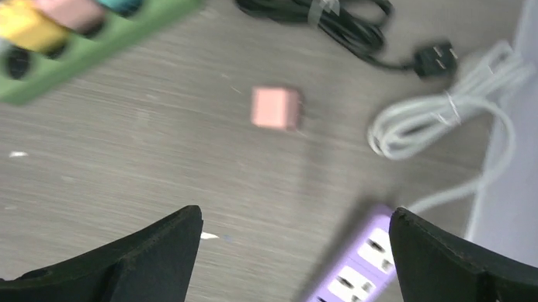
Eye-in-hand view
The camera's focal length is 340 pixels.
### If this photo were flipped left-to-right, would the green strip appear to the right or left of the yellow plug at (x=16, y=22)?
Left

### If this photo were printed and then turned round through a full circle, which side would the green strip be on, left or right?
Left

### If image x increased to the left instead, would the x of the yellow plug at (x=16, y=22) minus the x of the pink plug at (x=277, y=102) be positive or negative?
Positive

